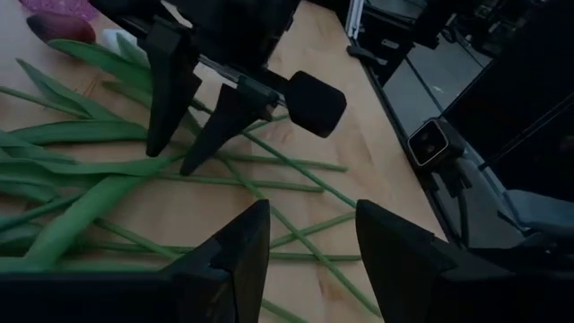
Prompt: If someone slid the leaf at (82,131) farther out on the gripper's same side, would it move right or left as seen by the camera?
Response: Left

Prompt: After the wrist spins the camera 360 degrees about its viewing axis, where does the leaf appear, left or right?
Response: Left

